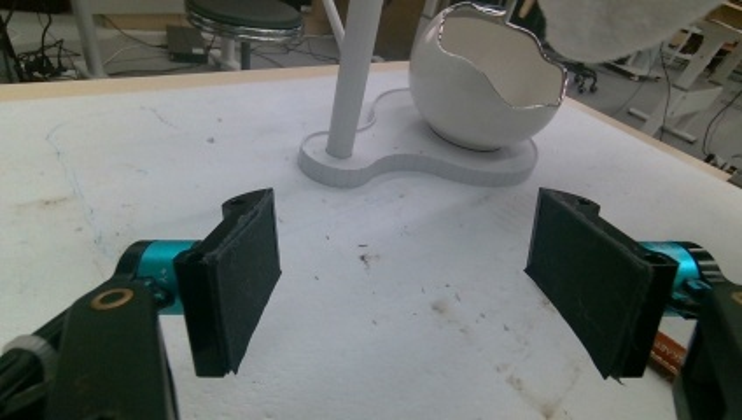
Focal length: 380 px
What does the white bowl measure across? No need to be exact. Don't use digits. thirteen centimetres
